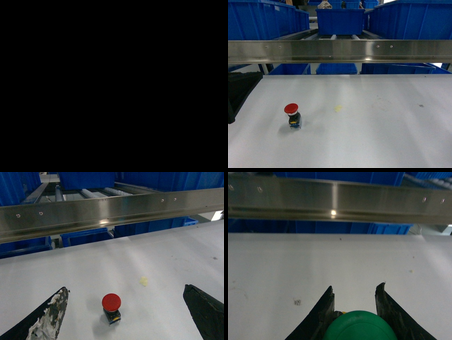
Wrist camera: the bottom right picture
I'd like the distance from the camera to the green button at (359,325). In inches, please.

About 3 in.

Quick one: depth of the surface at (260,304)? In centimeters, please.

That's 29 cm.

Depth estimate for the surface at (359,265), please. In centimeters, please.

It's 39 cm away.

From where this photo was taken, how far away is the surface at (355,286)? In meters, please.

0.35 m or so.

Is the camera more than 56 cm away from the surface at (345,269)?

no

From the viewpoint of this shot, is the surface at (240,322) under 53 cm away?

yes

